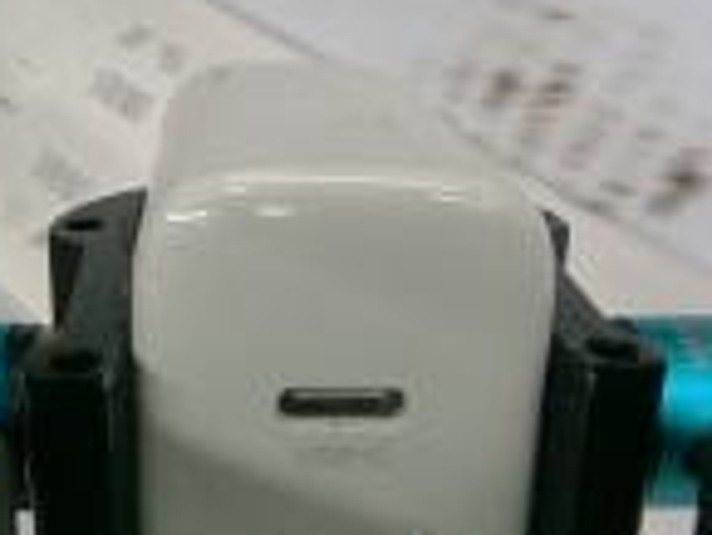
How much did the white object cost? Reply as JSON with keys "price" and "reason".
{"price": null, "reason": "can't tell from the photo"}

Please tell me the depth of the white charger block at pixel 341,439 as seen from the camera. [inches] Use a full sentence.
The white charger block at pixel 341,439 lies at roughly 3.2 in from the camera.

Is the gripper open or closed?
Partly open, around an object.

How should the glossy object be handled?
Gently, by its sides.

Work out how far pixel 370,12 is from the camera's viewpoint. [inches] Use a full sentence.
From the look of it, pixel 370,12 is 10.8 in from the camera.

